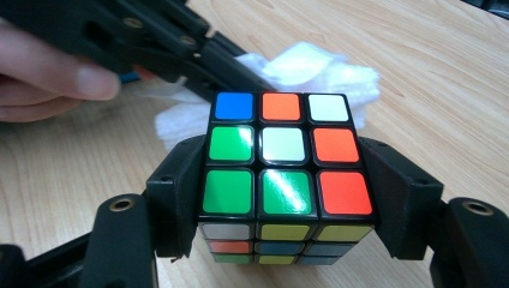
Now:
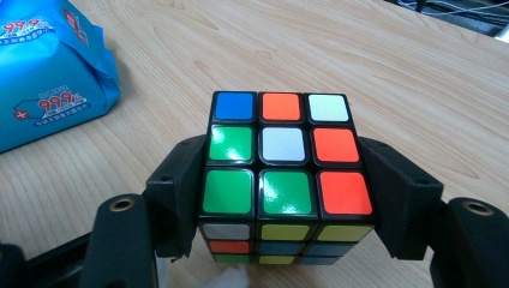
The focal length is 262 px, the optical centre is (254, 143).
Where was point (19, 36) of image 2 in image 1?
out of view
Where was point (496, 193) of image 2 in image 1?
out of view
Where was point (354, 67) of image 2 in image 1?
[411, 61]
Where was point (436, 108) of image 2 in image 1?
[498, 112]
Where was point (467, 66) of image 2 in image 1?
out of view
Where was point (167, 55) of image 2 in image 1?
[222, 27]
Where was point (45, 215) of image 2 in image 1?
[100, 156]
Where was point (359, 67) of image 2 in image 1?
[416, 62]
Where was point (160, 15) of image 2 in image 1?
out of view
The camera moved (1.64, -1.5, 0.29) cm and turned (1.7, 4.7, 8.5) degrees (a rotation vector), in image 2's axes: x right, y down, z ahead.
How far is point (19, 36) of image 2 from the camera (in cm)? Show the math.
In image 1: out of view, so can't triangulate
Depth ≈ 16.8 cm
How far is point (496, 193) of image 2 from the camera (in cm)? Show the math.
In image 1: out of view, so can't triangulate
Depth ≈ 16.4 cm
